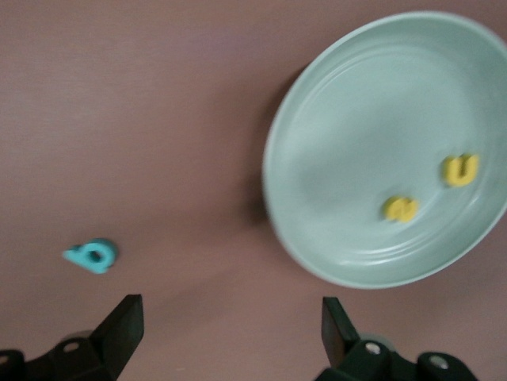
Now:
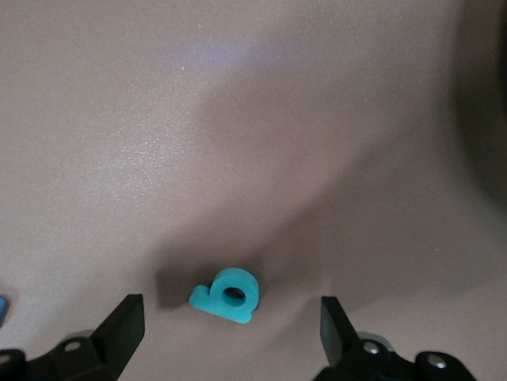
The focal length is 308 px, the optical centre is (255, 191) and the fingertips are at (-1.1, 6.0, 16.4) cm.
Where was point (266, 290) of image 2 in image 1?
[121, 253]
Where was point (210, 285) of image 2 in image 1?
[79, 246]
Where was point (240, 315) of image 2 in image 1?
[97, 268]
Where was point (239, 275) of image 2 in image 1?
[102, 244]
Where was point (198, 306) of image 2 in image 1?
[68, 259]
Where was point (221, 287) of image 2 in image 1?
[87, 250]
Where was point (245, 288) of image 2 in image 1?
[104, 253]
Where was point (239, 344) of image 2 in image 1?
[95, 286]
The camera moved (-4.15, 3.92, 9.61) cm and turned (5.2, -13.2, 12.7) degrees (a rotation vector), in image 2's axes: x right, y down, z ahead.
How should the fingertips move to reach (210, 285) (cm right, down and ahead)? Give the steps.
Match in image 1: (79, 246)
Lens distortion: small, but the parallax is too slight for a reliable depth
Depth by eye ≈ 15.5 cm
Right of the camera = (x − centre x) × depth ÷ focal length = (210 − 255) × 15.5 ÷ 308 = -2.3 cm
Down from the camera = (y − centre y) × depth ÷ focal length = (285 − 191) × 15.5 ÷ 308 = 4.7 cm
From the fingertips = (right, down, depth) − fingertips = (-2.3, 4.7, 15.5) − (-1.1, 6.0, 16.4) = (-1.2, -1.3, -0.9) cm
Between the fingers? maybe
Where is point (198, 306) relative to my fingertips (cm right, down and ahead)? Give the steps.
Match in image 1: (68, 259)
Lens distortion: small, but the parallax is too slight for a reliable depth
Depth by eye ≈ 15.0 cm
Right of the camera = (x − centre x) × depth ÷ focal length = (198 − 255) × 15.0 ÷ 308 = -2.8 cm
Down from the camera = (y − centre y) × depth ÷ focal length = (306 − 191) × 15.0 ÷ 308 = 5.6 cm
From the fingertips = (right, down, depth) − fingertips = (-2.8, 5.6, 15.0) − (-1.1, 6.0, 16.4) = (-1.7, -0.4, -1.4) cm
Between the fingers? yes
